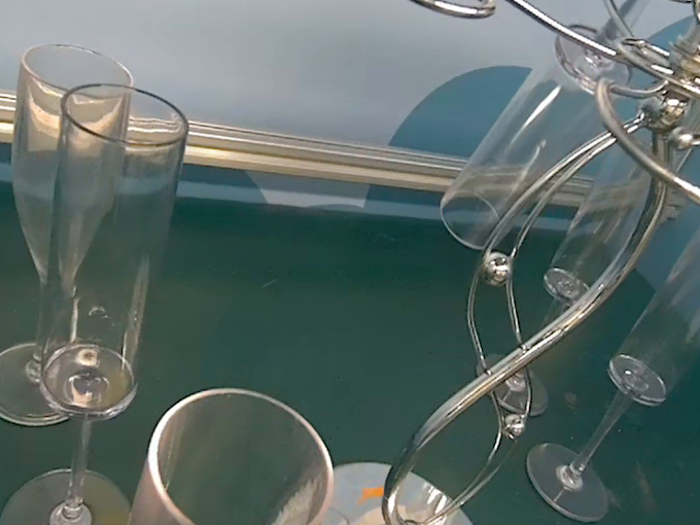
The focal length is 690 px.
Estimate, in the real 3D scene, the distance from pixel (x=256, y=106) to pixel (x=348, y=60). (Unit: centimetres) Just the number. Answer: 10.0
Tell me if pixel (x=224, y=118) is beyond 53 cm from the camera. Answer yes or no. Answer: yes
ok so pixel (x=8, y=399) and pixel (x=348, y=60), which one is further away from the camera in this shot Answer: pixel (x=348, y=60)
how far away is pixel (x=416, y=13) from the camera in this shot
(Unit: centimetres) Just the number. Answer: 68.1
